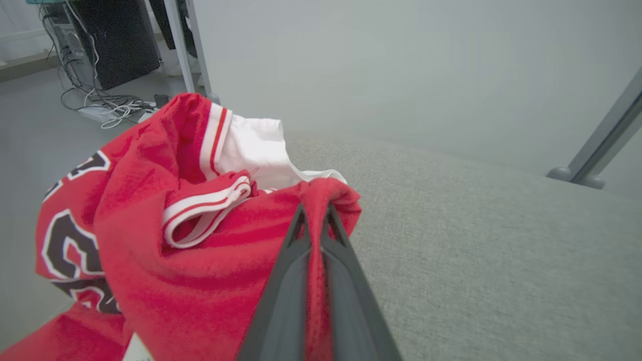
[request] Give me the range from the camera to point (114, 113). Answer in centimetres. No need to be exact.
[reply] Depth: 115 cm.
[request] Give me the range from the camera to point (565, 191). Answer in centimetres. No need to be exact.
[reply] Depth: 28 cm.
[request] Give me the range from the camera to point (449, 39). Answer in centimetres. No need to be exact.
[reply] Depth: 50 cm.
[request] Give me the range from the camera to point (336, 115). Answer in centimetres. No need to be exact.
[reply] Depth: 68 cm.
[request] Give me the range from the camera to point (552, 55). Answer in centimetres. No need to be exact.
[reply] Depth: 45 cm.
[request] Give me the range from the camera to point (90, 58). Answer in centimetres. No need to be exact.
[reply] Depth: 119 cm.
